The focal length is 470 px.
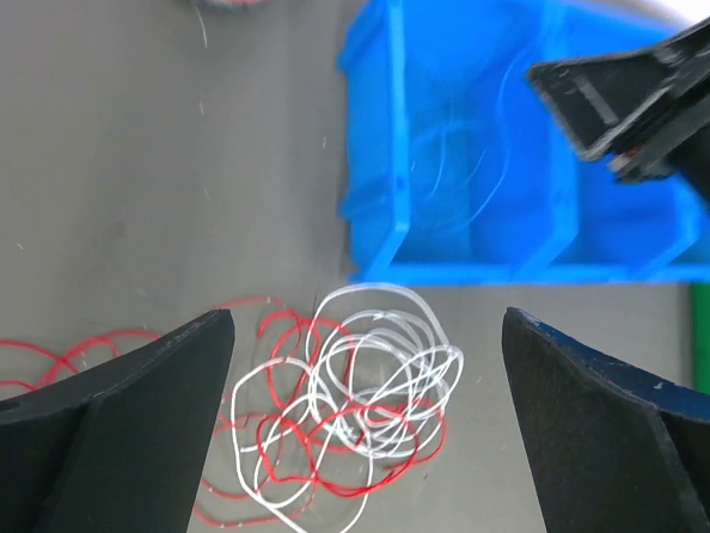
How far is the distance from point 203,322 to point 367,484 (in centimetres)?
33.2

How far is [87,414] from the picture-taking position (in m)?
0.075

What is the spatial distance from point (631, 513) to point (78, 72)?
413 millimetres

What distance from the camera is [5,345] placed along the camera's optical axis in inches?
12.52

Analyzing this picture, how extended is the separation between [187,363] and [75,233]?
28.0cm

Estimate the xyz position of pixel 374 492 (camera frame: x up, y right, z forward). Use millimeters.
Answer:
(-198, 17, 409)

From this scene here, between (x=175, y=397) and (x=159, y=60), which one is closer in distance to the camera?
(x=175, y=397)

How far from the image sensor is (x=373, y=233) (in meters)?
0.369

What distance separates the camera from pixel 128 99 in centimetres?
35.7

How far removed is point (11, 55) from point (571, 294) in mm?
548

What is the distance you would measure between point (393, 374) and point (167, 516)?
308 mm

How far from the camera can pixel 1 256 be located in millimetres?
320

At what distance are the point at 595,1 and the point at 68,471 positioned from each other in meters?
0.708

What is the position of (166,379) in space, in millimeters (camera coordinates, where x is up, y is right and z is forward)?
(-25, -41, 103)

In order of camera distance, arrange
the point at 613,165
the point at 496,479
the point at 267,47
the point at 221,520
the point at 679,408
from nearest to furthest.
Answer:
the point at 679,408, the point at 613,165, the point at 221,520, the point at 267,47, the point at 496,479

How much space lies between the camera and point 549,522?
0.110 metres

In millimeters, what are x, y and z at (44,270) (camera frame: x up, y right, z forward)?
(-3, -219, 329)

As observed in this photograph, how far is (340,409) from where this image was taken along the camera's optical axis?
0.401m

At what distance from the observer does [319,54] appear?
420 mm

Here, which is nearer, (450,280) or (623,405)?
(623,405)

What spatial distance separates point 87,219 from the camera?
1.121 ft

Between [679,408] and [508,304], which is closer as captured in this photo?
[679,408]

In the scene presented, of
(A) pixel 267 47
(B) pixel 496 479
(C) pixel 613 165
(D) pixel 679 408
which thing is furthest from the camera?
(B) pixel 496 479
